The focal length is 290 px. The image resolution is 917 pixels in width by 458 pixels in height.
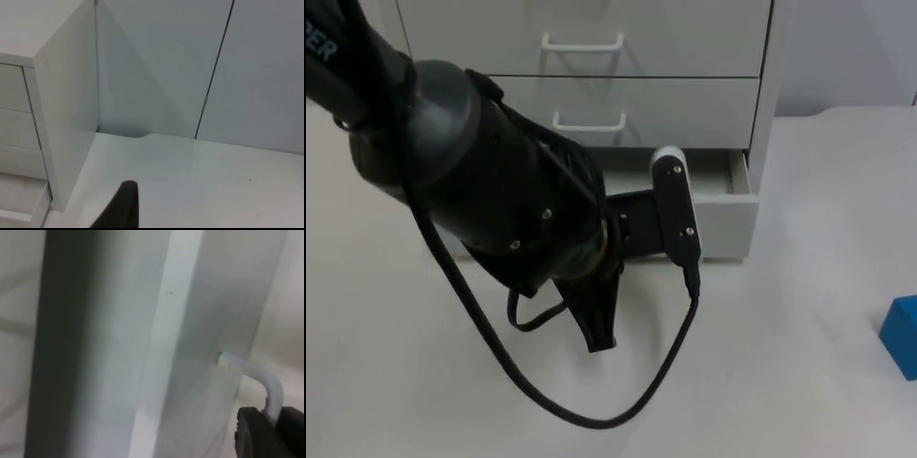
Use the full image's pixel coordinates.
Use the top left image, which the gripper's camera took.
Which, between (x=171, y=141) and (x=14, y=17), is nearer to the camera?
(x=14, y=17)

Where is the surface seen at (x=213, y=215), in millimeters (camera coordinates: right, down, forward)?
(125, 188, 592)

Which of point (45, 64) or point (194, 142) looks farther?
point (194, 142)

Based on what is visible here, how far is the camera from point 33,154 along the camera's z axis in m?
0.46

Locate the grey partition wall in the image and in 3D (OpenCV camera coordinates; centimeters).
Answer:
(247, 71), at (20.2, -10.8, 61.4)

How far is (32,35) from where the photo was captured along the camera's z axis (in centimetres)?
38.1

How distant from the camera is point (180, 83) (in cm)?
64.9

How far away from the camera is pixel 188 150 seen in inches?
28.45

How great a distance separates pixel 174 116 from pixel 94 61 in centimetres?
23.3

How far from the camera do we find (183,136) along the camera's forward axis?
2.483ft

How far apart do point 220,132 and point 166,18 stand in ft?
1.05

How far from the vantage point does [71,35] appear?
0.45m

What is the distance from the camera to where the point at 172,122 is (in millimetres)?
728

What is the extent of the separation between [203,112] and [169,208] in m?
0.24

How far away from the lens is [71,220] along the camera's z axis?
0.55 m

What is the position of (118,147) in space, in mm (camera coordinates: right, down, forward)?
(-82, 60, 706)

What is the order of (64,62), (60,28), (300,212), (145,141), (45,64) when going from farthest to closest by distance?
(145,141) > (300,212) > (64,62) > (60,28) > (45,64)

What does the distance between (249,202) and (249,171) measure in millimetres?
91
